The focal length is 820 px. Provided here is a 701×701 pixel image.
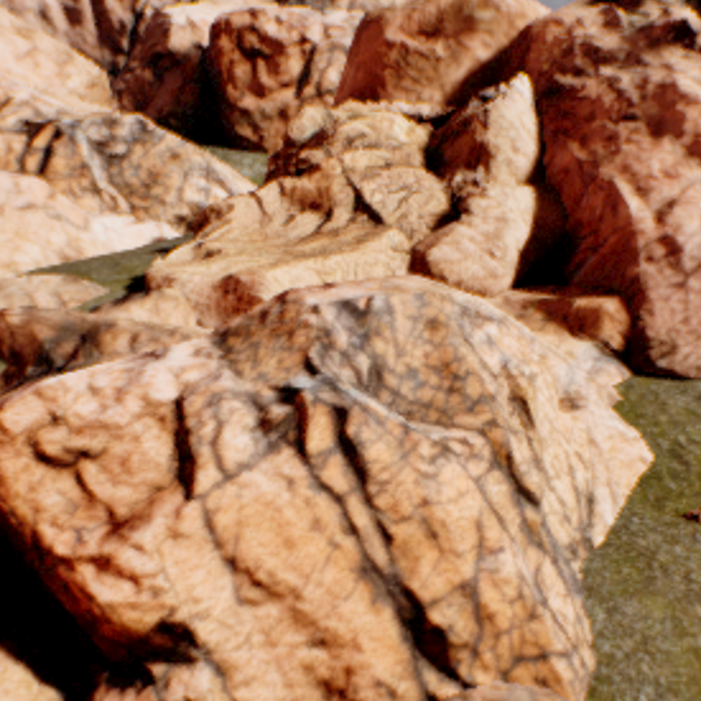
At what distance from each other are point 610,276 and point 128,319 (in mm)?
6961

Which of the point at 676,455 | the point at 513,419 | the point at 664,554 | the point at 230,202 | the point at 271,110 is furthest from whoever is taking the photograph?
the point at 271,110

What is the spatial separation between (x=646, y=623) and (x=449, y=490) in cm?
278

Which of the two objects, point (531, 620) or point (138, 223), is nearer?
point (531, 620)

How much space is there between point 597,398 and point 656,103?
5.65m

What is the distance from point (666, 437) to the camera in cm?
1046

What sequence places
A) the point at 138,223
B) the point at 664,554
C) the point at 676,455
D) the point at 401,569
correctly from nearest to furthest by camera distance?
the point at 401,569 < the point at 664,554 < the point at 676,455 < the point at 138,223

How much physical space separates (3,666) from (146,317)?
19.5 feet

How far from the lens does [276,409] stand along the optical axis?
7.30m

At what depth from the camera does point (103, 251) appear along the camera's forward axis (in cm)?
1587

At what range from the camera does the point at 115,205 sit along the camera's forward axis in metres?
30.1

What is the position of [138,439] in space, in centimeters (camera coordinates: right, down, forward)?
(-186, 82, 718)

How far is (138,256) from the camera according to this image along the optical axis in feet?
48.2

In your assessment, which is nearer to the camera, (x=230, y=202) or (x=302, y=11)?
(x=230, y=202)

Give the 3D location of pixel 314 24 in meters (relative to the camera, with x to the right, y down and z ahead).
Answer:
(-2.94, -26.85, 73.56)

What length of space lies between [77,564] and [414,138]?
11.0 meters

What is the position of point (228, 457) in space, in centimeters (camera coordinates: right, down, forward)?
(-106, 96, 705)

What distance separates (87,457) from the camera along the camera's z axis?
7106 millimetres

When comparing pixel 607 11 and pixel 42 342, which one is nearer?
pixel 42 342

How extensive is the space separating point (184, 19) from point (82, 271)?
73577 millimetres

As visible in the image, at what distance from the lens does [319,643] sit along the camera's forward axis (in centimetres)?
689

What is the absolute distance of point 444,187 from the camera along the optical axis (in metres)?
14.6

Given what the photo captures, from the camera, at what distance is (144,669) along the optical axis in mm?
6557
